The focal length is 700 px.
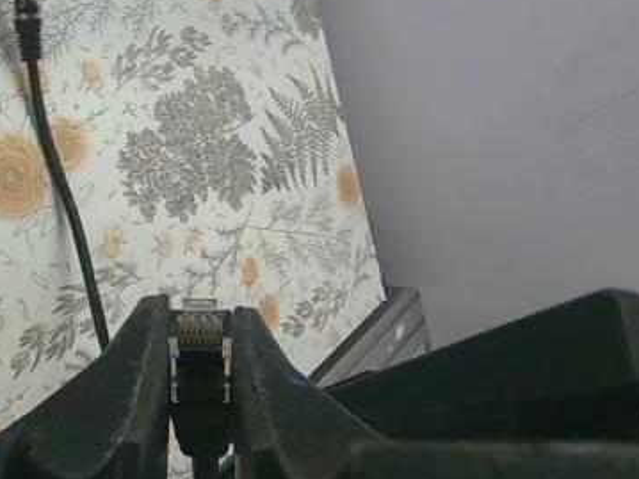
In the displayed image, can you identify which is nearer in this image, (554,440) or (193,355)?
(193,355)

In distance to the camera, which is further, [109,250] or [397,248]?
[397,248]

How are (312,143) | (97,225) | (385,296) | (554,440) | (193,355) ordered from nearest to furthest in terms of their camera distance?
(193,355), (554,440), (97,225), (312,143), (385,296)

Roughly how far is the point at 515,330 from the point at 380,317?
1.720ft

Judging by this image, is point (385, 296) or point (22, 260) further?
point (385, 296)

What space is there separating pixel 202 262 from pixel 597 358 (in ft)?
1.126

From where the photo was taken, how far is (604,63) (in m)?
0.596

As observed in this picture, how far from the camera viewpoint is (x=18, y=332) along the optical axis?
1.140 feet

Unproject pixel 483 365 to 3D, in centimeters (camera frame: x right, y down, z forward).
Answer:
(4.0, 3.1, 18.0)

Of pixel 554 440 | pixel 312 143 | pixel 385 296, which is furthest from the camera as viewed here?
pixel 385 296

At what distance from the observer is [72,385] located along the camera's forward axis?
0.306ft

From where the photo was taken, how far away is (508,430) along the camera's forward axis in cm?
19.2

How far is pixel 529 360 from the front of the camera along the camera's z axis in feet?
0.572

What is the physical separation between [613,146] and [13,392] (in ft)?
1.665

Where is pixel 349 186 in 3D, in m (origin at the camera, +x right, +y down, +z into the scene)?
(0.027, -0.050, 0.665)

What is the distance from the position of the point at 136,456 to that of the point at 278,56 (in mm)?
537

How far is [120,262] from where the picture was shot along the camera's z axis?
413 mm

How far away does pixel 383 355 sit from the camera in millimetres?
700

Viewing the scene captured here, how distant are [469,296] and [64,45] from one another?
1.578 feet

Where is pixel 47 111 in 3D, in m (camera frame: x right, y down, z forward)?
(-0.152, -0.072, 0.373)

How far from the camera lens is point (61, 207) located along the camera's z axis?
377 mm

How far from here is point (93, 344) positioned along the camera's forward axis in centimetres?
39.1
